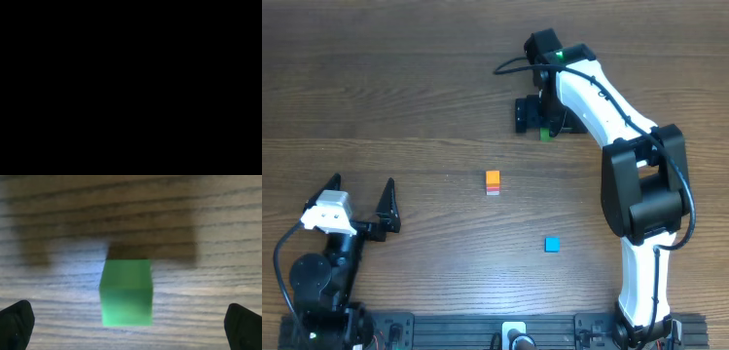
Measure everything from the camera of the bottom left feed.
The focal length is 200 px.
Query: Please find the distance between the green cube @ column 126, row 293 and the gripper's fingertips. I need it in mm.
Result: The green cube @ column 126, row 293 is 9 mm away.
